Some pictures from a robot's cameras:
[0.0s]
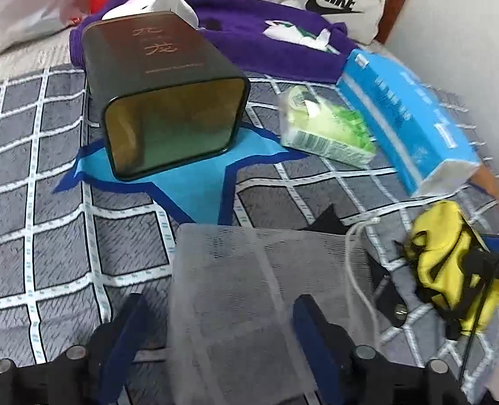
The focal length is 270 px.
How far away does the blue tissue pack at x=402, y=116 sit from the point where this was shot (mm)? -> ~205 mm
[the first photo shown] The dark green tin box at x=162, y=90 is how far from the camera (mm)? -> ~114 mm
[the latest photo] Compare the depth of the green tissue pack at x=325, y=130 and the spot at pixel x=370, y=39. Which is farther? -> the spot at pixel x=370, y=39
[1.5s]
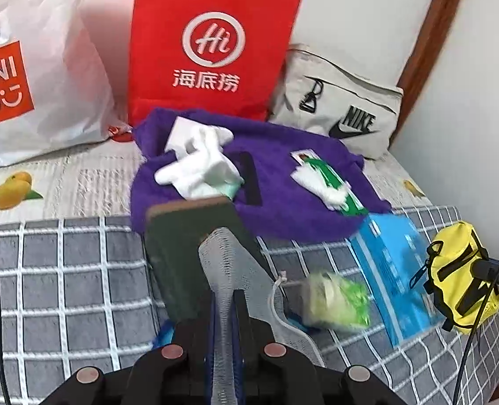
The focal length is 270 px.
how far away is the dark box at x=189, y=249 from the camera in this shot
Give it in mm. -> ~195 mm
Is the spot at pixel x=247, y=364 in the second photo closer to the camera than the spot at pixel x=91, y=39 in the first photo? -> yes
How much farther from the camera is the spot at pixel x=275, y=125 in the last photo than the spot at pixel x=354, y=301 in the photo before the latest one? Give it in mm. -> 309 mm
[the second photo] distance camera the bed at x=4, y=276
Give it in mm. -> ~166 mm
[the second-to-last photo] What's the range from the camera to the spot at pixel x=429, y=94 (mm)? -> ~228 mm
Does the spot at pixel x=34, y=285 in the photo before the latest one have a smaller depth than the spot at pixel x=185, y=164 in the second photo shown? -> yes
